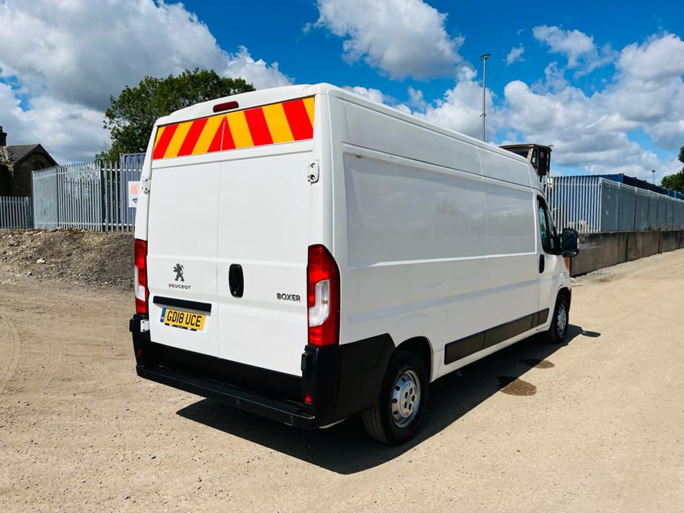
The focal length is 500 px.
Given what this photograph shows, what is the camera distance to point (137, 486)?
3254 mm

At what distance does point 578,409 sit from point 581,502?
1.73 m

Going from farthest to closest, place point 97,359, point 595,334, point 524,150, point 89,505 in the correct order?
point 524,150 > point 595,334 > point 97,359 > point 89,505

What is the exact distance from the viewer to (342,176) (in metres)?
3.22

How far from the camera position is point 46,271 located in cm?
1204

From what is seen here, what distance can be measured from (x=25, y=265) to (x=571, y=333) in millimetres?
12268

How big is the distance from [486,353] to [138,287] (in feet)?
11.1

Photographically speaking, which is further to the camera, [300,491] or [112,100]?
[112,100]

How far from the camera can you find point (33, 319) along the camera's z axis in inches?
317

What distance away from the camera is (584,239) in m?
15.8

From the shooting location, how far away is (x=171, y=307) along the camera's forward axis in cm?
406

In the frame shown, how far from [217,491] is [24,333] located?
17.8ft

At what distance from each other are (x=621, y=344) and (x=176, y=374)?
6171 millimetres

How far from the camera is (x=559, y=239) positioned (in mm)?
6629

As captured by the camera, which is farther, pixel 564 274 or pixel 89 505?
pixel 564 274

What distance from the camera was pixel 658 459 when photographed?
12.1 ft

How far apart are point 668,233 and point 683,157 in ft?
157

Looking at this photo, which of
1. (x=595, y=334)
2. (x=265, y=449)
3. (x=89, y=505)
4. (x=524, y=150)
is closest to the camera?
(x=89, y=505)

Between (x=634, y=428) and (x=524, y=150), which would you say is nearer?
(x=634, y=428)

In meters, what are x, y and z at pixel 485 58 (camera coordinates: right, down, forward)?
(8.91, -12.29, 31.27)

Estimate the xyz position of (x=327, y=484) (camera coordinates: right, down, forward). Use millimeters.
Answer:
(-93, 1512, 3342)

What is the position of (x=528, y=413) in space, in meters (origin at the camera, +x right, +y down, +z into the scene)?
(1.70, 1.43, 4.59)

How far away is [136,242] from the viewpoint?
429 centimetres
